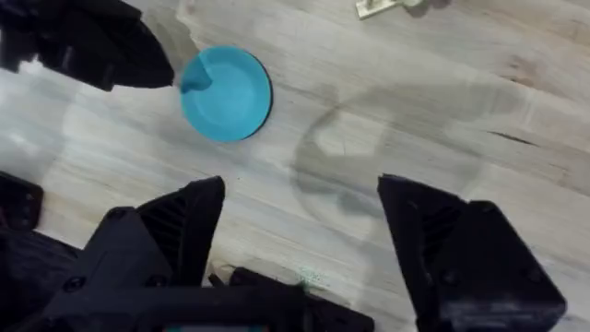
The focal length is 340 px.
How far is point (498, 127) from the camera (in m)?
0.38
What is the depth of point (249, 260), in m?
0.46
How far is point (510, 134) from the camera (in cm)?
38.2
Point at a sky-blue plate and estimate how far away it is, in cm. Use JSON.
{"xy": [226, 90], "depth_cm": 41.5}
